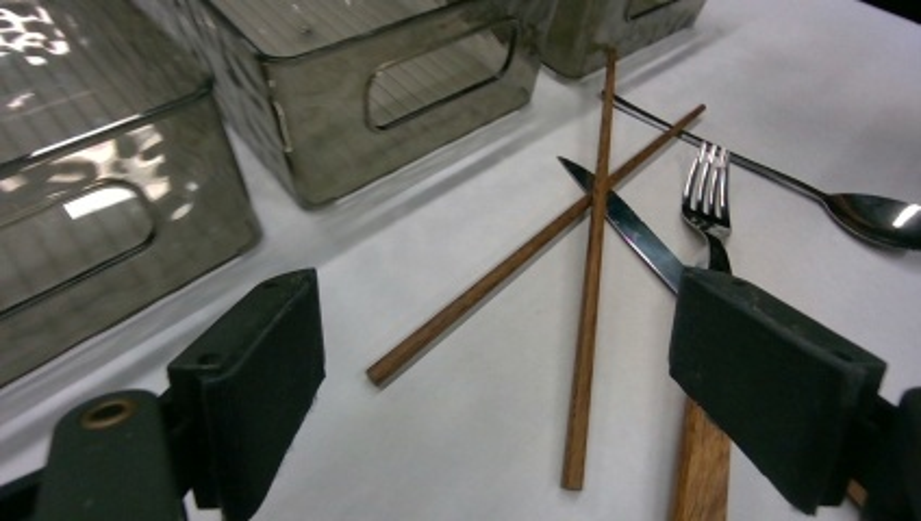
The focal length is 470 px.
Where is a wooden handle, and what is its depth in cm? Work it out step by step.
Pixel: (702, 483)
Edges: (680, 459), (729, 464)
Apparent size = √((729 − 680)² + (464 − 459)²) = 49 px
True size ≈ 1.5 cm
Depth = focal length × true size ÷ apparent size = 470 × 1.5 ÷ 49 = 14.4 cm
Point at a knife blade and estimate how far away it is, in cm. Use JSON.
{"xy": [650, 248], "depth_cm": 21.6}
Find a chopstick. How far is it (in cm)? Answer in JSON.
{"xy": [394, 361], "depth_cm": 17.0}
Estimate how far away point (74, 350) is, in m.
0.165
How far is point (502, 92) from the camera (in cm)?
24.4
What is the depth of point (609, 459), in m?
0.161
